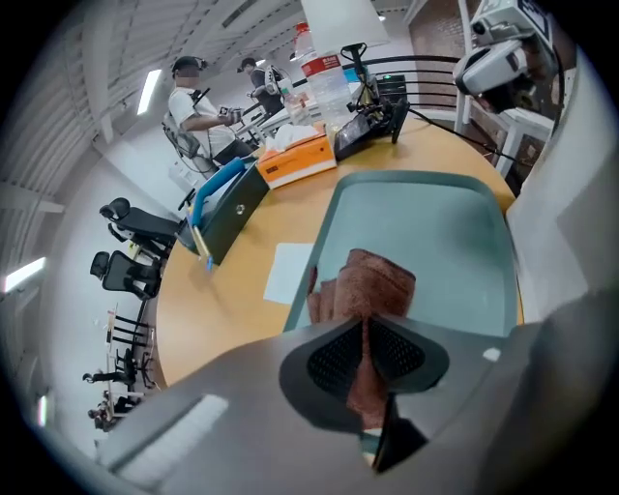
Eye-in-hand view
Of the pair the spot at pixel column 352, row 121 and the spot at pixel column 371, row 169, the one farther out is the spot at pixel column 352, row 121.
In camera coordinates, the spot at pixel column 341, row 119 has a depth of 34.3 centimetres.
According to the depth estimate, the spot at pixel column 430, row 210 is 15.9 centimetres from the camera.
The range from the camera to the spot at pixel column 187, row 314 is 24.6 centimetres.
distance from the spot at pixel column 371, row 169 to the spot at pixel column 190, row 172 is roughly 397.5 centimetres
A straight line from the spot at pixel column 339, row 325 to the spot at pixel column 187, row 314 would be 34.5 centimetres long.
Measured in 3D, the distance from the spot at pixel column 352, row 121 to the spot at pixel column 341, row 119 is 9.6 centimetres.
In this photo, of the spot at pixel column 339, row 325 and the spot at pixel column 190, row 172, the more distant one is the spot at pixel column 190, row 172.
